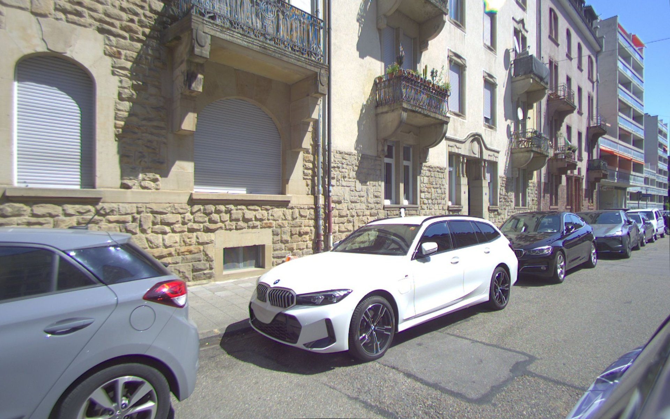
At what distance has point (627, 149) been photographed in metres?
36.1

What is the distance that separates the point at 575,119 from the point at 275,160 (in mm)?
26143

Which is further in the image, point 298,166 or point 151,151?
point 298,166

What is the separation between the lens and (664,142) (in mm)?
76128

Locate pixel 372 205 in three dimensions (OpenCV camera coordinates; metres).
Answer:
(1.26, 0.01, 10.32)

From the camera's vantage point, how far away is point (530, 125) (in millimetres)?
19220

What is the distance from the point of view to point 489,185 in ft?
51.8

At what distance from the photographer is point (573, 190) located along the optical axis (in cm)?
2489

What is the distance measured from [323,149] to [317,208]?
1503 millimetres

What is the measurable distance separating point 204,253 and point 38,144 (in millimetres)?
3126

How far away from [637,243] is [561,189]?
11.6m

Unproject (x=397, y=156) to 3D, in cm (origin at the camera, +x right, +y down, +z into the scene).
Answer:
(221, -156, 1140)

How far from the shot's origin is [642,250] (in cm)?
1241

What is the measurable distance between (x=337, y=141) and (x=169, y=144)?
14.4 ft

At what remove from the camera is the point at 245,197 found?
7.40 metres

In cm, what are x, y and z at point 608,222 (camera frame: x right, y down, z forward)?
(932, 54, 1161)

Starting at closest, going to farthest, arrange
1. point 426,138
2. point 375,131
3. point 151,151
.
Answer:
point 151,151 → point 375,131 → point 426,138

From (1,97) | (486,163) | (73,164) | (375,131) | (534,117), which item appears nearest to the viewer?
(1,97)

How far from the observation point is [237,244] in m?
7.34

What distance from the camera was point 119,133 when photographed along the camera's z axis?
19.5 ft

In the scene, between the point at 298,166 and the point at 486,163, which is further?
the point at 486,163

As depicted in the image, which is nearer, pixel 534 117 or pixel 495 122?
pixel 495 122

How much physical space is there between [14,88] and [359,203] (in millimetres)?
7513
